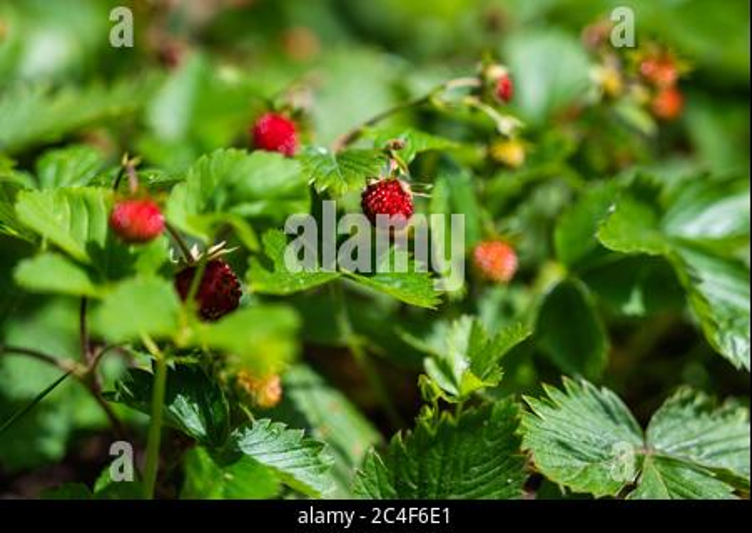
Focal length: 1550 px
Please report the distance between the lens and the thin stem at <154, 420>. 28.5 cm
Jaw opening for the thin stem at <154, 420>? 0.2 cm
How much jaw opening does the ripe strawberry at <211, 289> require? 1.3 cm
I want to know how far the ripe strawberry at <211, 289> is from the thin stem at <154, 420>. 2.6 cm
